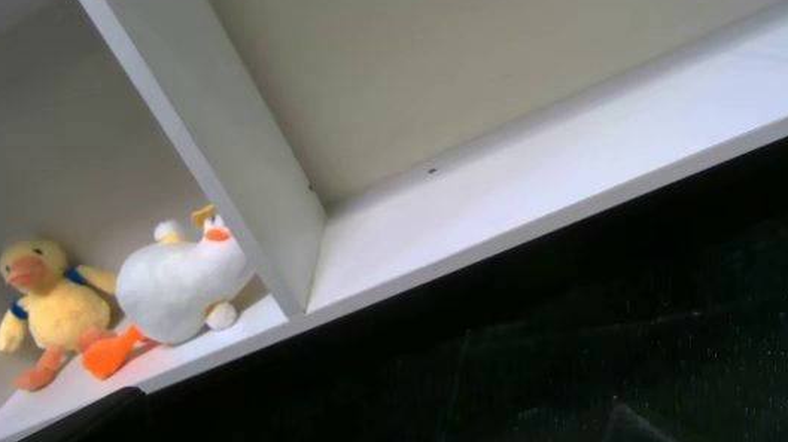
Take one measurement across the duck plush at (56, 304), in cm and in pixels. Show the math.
True size ≈ 12.6 cm
Endpoints: (55, 376), (57, 245)
Size in pixels = √((57 - 55)² + (376 - 245)²) = 131 px
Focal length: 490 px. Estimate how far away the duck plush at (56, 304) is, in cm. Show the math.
Distance from the camera = focal length × true size / size in pixels = 490 × 12.6 / 131 = 47.1 cm
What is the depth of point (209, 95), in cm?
33.6
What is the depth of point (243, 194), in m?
0.32
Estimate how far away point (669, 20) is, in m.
0.45
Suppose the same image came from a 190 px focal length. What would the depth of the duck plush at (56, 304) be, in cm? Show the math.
Distance from the camera = focal length × true size / size in pixels = 190 × 12.6 / 131 = 18.3 cm
